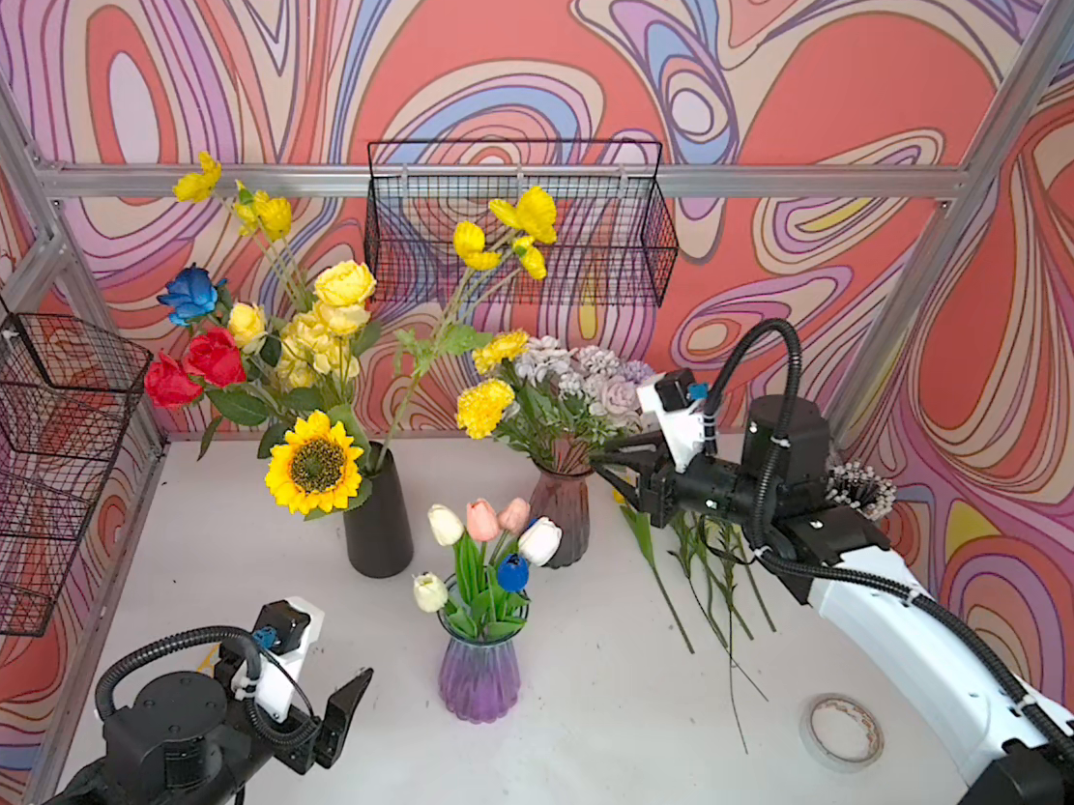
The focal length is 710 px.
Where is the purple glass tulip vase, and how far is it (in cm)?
(478, 685), 96.5 cm
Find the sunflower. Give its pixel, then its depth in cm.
(312, 472), 66.7 cm
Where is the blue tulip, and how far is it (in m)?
(515, 570), 0.672 m
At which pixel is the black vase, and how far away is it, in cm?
(374, 547), 103.2 cm
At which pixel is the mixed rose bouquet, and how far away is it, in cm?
(236, 368), 69.4 cm
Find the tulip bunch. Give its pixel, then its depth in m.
(493, 551), 0.774 m
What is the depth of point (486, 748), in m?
0.89
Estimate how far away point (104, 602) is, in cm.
107.3
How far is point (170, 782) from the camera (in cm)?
45.9
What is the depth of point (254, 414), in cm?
78.8
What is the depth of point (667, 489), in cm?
68.1
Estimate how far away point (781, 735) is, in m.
0.89
